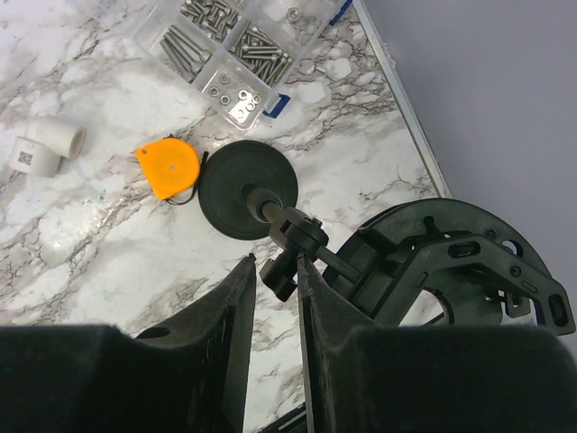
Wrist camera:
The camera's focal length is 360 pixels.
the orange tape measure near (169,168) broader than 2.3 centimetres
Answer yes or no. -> yes
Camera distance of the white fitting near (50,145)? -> 32.4 centimetres
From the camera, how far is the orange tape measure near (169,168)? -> 36.0 centimetres
